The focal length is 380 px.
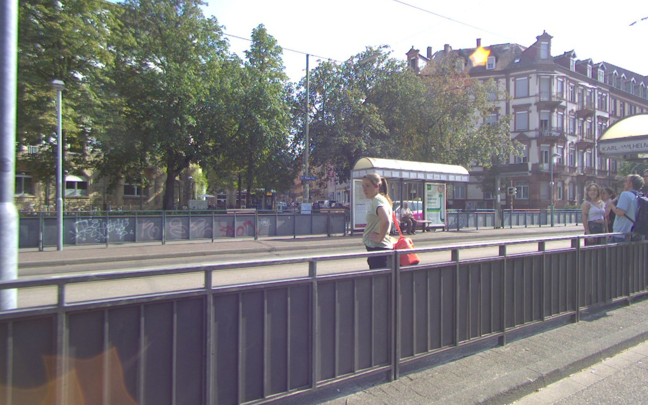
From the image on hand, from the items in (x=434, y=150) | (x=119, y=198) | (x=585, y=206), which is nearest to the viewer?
(x=585, y=206)

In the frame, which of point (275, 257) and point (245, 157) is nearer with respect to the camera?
point (275, 257)

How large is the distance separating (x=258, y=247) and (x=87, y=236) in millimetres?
4468

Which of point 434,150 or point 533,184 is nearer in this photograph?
point 434,150

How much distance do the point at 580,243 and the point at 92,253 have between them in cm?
1004

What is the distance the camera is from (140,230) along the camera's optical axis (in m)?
10.9

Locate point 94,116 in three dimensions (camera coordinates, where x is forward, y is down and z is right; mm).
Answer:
(17387, -3746, -10414)

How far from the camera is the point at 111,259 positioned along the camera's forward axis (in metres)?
8.74

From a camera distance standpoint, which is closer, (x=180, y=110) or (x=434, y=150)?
(x=180, y=110)

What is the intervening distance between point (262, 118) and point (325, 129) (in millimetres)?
5269

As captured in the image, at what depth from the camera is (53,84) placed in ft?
30.9

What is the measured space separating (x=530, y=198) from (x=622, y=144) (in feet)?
126

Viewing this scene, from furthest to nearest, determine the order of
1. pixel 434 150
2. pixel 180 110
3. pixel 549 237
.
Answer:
pixel 434 150
pixel 180 110
pixel 549 237

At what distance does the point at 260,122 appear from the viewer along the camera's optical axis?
21.3 meters

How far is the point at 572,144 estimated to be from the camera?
4479cm

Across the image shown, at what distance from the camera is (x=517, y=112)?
1676 inches

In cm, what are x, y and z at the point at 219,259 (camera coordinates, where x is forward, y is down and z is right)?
(928, 131, -253)

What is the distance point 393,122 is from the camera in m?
27.0

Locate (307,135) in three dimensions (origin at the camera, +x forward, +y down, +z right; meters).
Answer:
(27.86, -4.72, -1.26)

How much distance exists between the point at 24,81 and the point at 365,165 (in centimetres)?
1419

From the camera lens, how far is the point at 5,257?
8133mm

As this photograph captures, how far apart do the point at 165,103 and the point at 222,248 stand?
14.8m

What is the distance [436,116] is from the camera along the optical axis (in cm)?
2825
